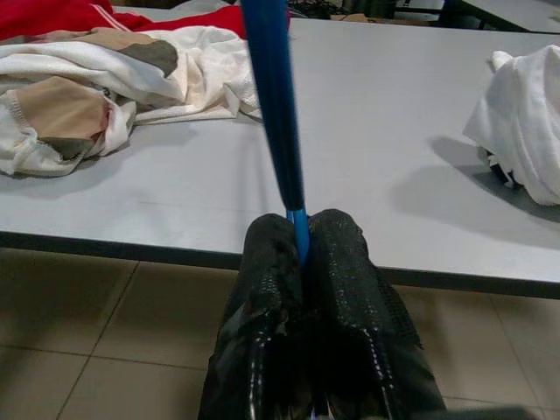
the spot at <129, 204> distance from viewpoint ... 9.2 in.
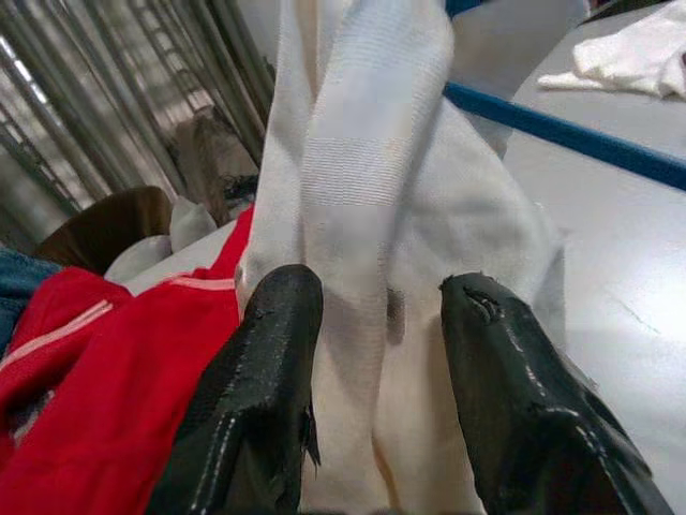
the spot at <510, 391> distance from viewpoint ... 2.5 in.
